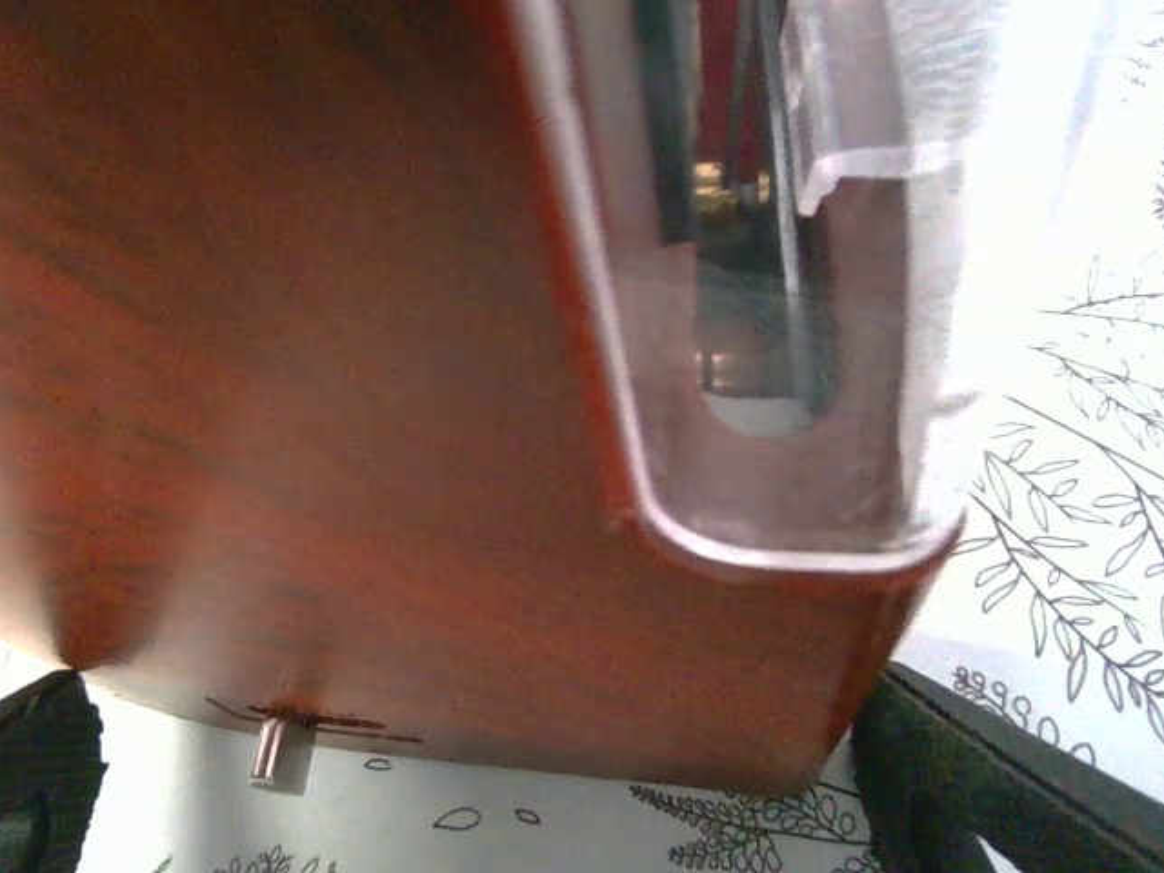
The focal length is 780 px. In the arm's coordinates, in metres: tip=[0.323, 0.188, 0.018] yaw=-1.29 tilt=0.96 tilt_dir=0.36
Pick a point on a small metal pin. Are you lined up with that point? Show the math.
Small metal pin: pixel (271, 746)
Spot straight below the gripper: (483, 721)
Error right in the picture: about -0.029 m
Error up in the picture: about -0.002 m
Picture right, in the arm's axes = (cos(yaw), sin(yaw)) = (cos(-1.29), sin(-1.29)) = (0.277, -0.961)
Picture up, in the arm's axes = (-sin(yaw), cos(yaw)) = (0.961, 0.277)
Move = error right * picture right + error up * picture up = -0.029 * (0.277, -0.961) + (-0.002) * (0.961, 0.277) = (-0.010, 0.027) m
Target = tip + move = (0.323, 0.188) + (-0.010, 0.027) = (0.313, 0.215) m
Length of the move = sqrt((-0.010)^2 + 0.027^2) = 0.029 m
Lined up (within 0.02 m)? 0.029 >= 0.02, so no
